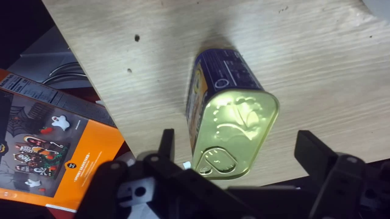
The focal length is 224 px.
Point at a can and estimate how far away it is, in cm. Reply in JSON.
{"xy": [237, 121], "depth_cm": 16.1}
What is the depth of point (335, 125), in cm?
29.6
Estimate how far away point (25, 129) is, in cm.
39.9
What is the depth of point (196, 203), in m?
0.081
